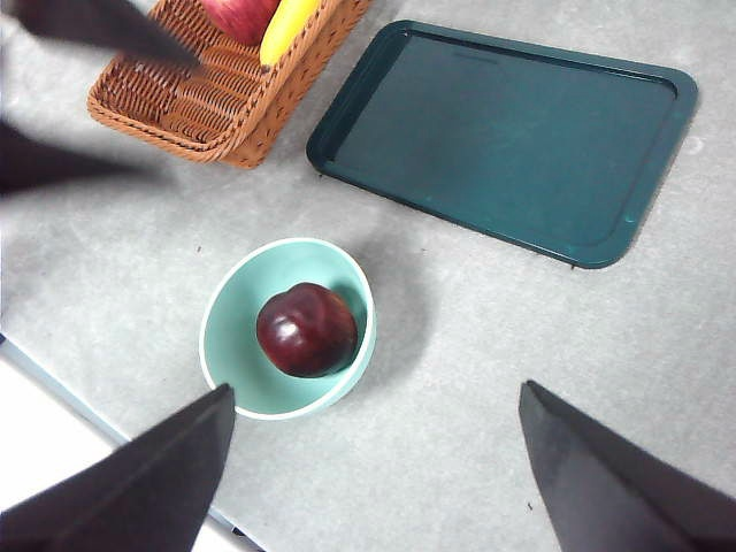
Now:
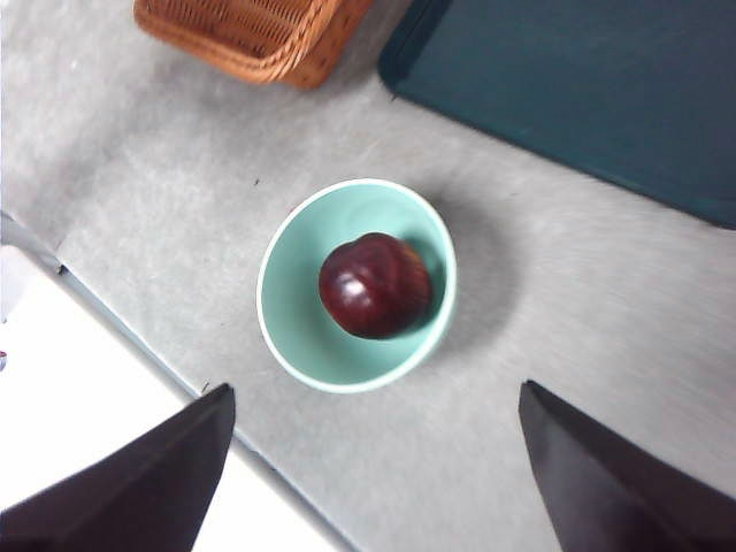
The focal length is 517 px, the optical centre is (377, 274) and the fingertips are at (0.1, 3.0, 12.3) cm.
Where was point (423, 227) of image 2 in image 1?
[348, 277]
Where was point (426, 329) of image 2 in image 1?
[352, 365]
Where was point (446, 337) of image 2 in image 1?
[370, 372]
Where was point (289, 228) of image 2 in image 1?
[229, 283]
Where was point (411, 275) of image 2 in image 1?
[337, 316]
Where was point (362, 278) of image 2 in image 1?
[295, 319]
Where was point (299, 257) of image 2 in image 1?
[238, 308]
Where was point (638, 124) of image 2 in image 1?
[516, 191]
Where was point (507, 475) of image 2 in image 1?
[426, 488]
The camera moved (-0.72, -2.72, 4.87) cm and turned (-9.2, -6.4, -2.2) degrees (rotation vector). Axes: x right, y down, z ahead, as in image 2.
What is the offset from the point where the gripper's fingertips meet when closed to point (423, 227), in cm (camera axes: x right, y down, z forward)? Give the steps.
In image 1: (348, 277)
Lens distortion: small
With the camera's turn undone = (348, 277) rotated by (9.2, 6.4, 2.2) degrees = (407, 193)
Shift in y = 193 - 227 = -34 px
Pixels from centre = 193 - 274 = -81 px
Depth = (focal length × move down - pixels from centre × move ahead) / shift = (517 × (-2.72) - (-81) × 4.87) / (-34) = (-1406.24 - (-394.47)) / (-34) = -1011.77 / (-34) = 29.8 cm
Right of the camera = (x - centre x) × depth / focal length = (423 - 377) × 29.8 / 517 = 2.7 cm
Down from the camera = (y - centre y) × depth / focal length = (227 - 274) × 29.8 / 517 = -2.7 cm
From the fingertips = (right, down, depth) - fingertips = (2.7, -2.7, 29.8) - (0.1, 3.0, 12.3) = (2.6, -5.7, 17.5) cm
Between the fingers? no
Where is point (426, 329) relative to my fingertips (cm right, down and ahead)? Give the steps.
In image 1: (352, 365)
Lens distortion: small
With the camera's turn undone = (352, 365) rotated by (9.2, 6.4, 2.2) degrees = (408, 281)
Shift in y = 281 - 329 = -48 px
Pixels from centre = 281 - 274 = 7 px
Depth = (focal length × move down - pixels from centre × move ahead) / shift = (517 × (-2.72) - 7 × 4.87) / (-48) = (-1406.24 - 34.09) / (-48) = -1440.33 / (-48) = 30.0 cm
Right of the camera = (x - centre x) × depth / focal length = (426 - 377) × 30.0 / 517 = 2.8 cm
Down from the camera = (y - centre y) × depth / focal length = (329 - 274) × 30.0 / 517 = 3.2 cm
From the fingertips = (right, down, depth) - fingertips = (2.8, 3.2, 30.0) - (0.1, 3.0, 12.3) = (2.7, 0.2, 17.7) cm
Between the fingers? no
